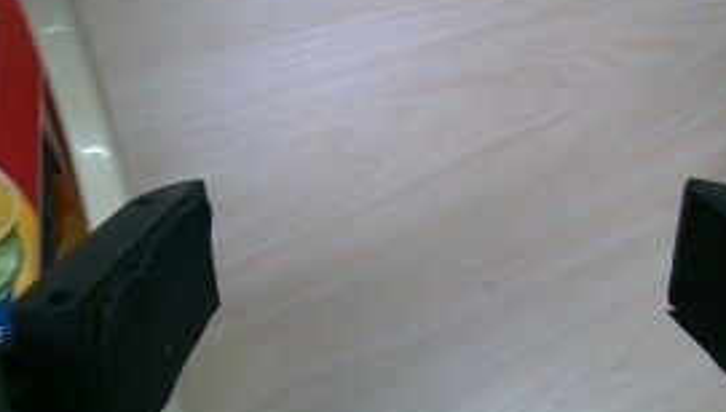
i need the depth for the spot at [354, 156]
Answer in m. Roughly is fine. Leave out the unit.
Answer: 0.31
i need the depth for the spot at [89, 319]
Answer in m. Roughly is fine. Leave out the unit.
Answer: 0.07
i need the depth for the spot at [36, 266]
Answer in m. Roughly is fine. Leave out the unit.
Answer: 0.16
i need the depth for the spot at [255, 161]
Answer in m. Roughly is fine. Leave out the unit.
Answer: 0.30
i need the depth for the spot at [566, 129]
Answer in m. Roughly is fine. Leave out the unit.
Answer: 0.35
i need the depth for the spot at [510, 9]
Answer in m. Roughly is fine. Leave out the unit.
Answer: 0.34
